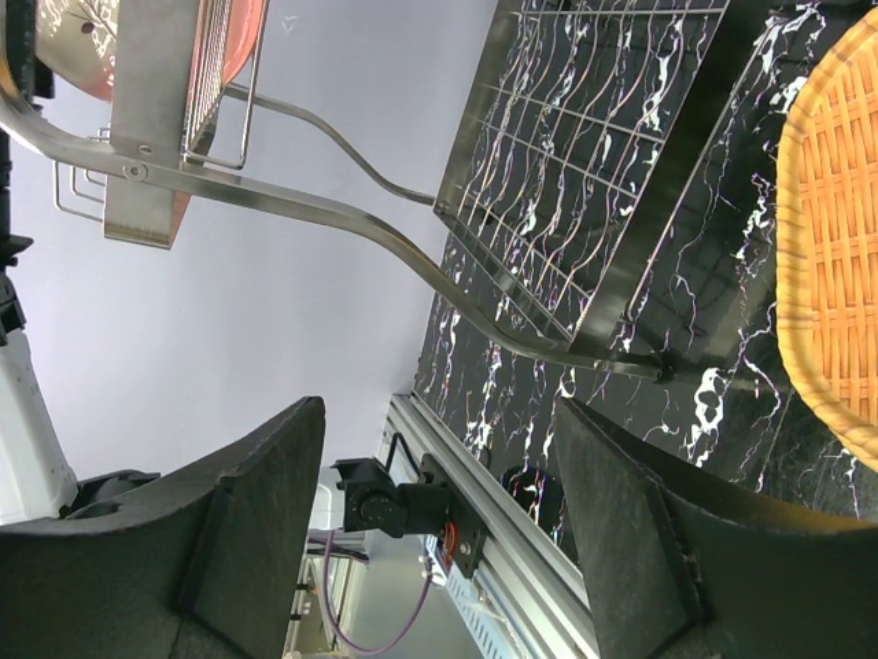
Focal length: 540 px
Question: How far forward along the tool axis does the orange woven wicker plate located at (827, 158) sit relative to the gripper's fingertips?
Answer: The axial distance from the jaws to the orange woven wicker plate located at (827, 158) is 5.7 inches.

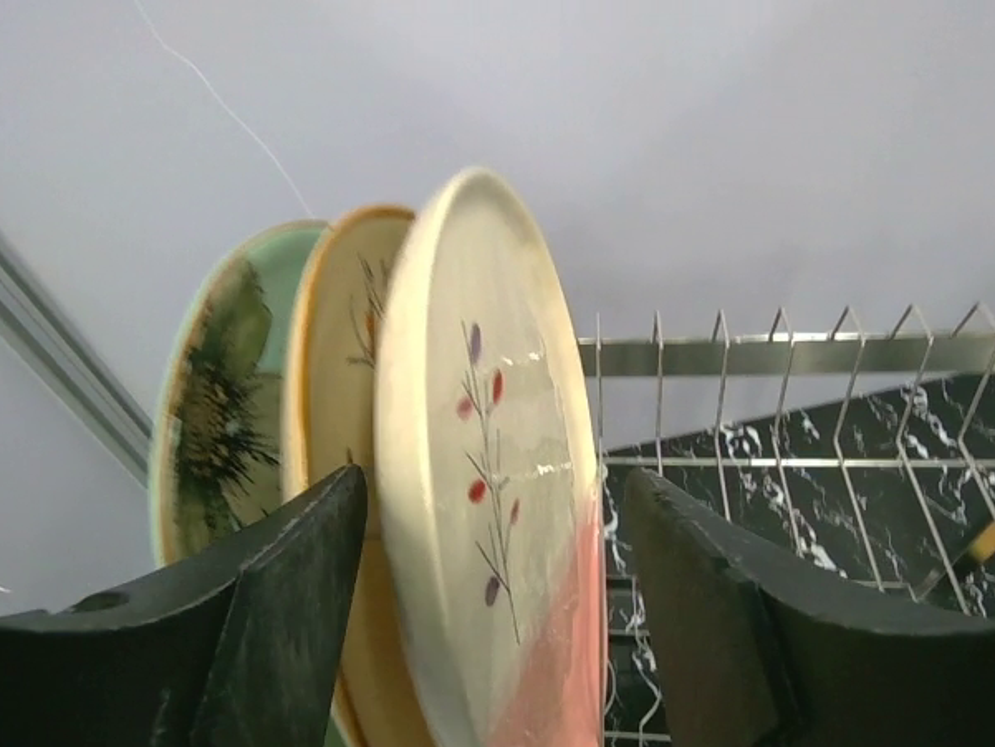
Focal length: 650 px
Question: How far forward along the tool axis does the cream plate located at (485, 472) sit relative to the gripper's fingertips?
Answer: The axial distance from the jaws to the cream plate located at (485, 472) is 0.7 inches.

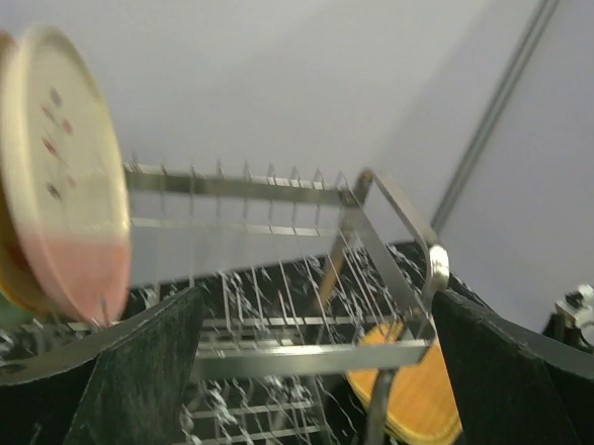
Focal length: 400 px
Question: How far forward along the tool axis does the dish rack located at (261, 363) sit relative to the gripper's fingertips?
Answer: The axial distance from the jaws to the dish rack located at (261, 363) is 1.4 inches.

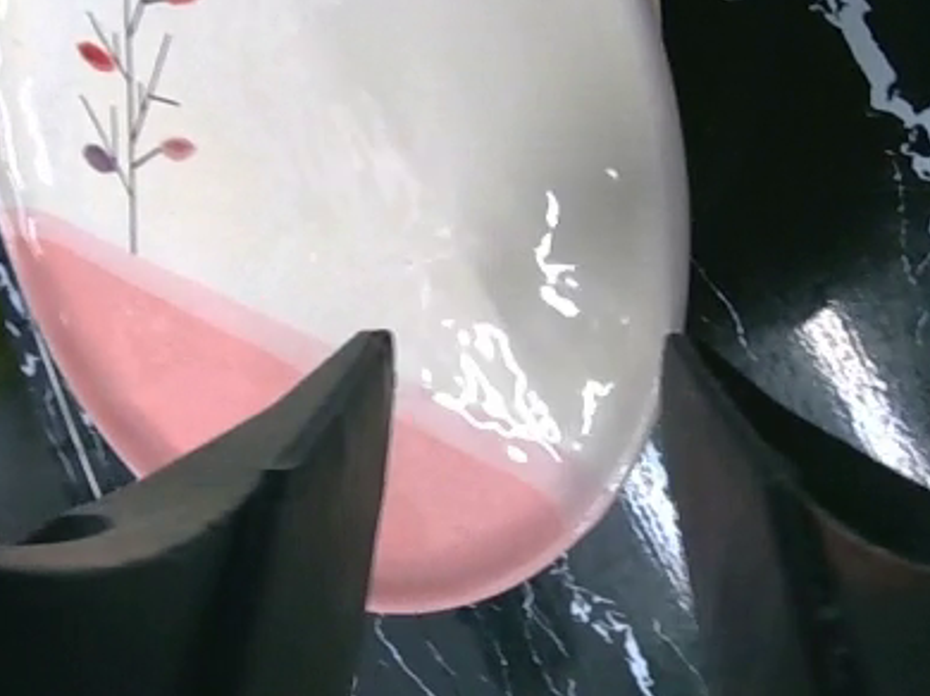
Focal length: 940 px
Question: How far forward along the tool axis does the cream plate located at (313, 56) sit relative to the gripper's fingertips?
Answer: The axial distance from the jaws to the cream plate located at (313, 56) is 2.5 inches.

